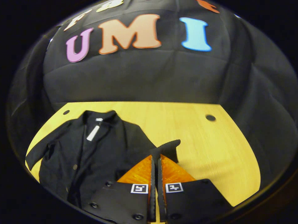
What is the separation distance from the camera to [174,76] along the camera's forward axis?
55.5 cm

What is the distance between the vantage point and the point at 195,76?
0.538m

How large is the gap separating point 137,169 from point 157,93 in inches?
22.70

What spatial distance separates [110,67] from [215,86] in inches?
26.57

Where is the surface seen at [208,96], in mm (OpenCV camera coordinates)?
(395, -128, 603)

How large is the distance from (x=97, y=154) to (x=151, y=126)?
263mm

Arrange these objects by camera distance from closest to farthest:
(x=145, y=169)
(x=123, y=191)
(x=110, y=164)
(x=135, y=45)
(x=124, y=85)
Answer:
(x=123, y=191) → (x=145, y=169) → (x=110, y=164) → (x=135, y=45) → (x=124, y=85)

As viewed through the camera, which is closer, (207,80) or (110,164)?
(110,164)

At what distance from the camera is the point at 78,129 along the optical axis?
400 millimetres

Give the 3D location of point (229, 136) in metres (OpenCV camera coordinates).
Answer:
(0.381, 0.119, 0.358)

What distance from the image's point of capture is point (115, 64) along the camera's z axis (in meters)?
0.536

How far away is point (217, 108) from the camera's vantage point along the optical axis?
1.899 feet

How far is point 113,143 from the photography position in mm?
349

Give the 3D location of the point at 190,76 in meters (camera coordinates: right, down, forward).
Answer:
(0.242, -0.244, 0.543)

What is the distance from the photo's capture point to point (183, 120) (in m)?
0.475

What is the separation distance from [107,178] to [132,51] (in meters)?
0.668

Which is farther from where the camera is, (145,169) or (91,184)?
(91,184)

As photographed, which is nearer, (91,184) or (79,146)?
(91,184)

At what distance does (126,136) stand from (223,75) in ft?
2.319

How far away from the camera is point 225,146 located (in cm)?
31.0

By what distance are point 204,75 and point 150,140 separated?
0.528 metres

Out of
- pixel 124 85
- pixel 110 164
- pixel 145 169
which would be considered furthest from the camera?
pixel 124 85

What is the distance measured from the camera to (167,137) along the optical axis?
38.3 centimetres
